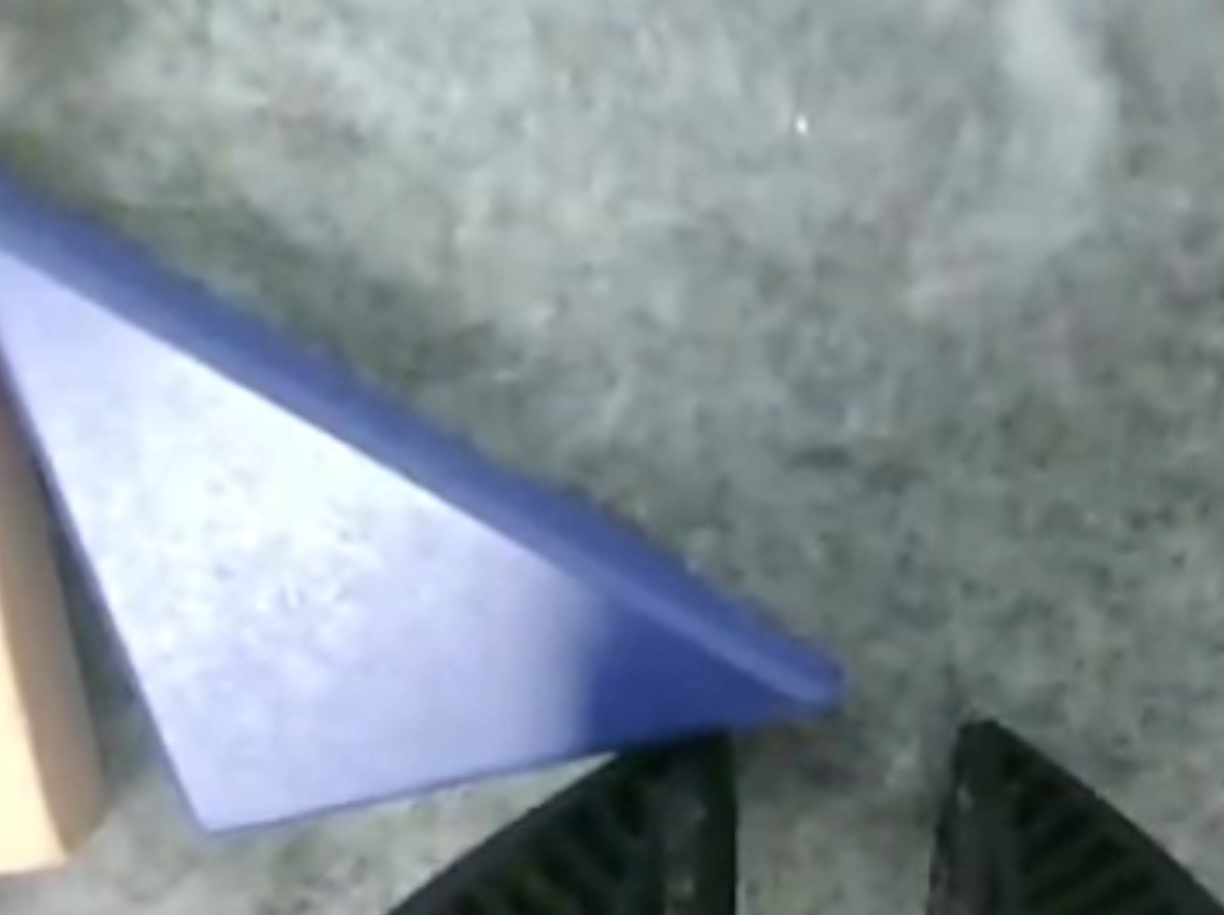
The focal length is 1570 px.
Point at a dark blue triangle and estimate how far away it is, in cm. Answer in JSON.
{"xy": [358, 611], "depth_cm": 10.8}
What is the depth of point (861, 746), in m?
0.12
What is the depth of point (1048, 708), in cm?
12.0
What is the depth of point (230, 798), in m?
0.11
